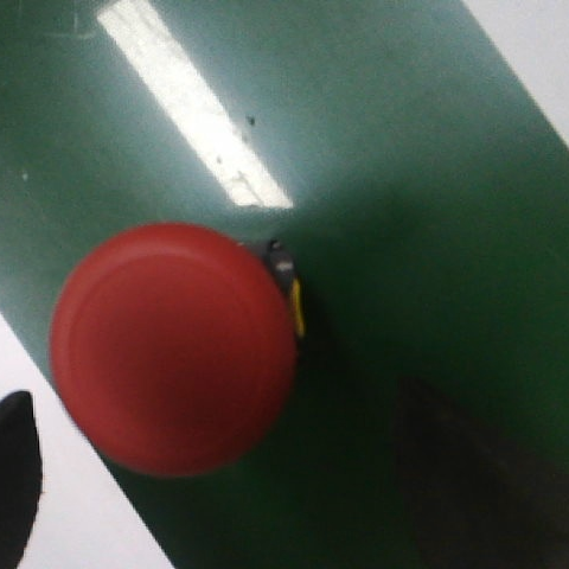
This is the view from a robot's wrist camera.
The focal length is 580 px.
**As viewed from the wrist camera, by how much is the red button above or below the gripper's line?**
up 1 in

